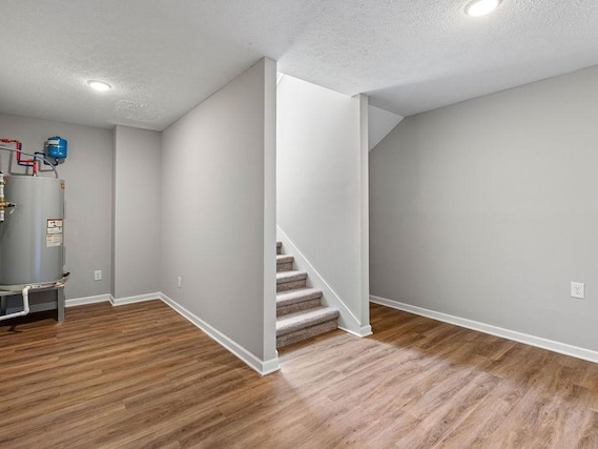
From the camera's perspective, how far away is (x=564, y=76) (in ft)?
8.63

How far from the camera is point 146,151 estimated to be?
4.09 meters

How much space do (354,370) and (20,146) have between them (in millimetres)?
4094

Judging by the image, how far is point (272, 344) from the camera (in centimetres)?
229

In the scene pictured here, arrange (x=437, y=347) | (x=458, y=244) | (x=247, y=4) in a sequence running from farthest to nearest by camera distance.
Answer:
(x=458, y=244)
(x=437, y=347)
(x=247, y=4)

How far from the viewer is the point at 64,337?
112 inches

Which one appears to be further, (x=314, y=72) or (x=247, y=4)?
(x=314, y=72)

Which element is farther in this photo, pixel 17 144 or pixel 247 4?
pixel 17 144

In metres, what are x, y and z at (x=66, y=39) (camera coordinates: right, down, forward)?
(-1.54, -1.22, 2.00)

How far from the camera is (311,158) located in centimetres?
357

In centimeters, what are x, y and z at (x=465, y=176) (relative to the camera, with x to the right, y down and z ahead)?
(171, -50, 326)

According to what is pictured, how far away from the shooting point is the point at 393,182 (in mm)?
3924

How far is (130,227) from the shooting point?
3965 millimetres

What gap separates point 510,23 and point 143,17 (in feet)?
7.19

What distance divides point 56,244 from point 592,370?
4.87m

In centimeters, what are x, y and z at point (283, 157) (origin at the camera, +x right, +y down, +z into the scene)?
(-21, -87, 403)

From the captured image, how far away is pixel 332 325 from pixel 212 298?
1.22m

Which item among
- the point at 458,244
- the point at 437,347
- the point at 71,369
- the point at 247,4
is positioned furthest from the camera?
the point at 458,244

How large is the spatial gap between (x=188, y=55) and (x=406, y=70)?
5.58 ft

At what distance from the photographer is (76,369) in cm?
225

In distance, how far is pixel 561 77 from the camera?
265 cm

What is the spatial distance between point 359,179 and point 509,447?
7.09 ft

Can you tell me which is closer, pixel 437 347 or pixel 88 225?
pixel 437 347
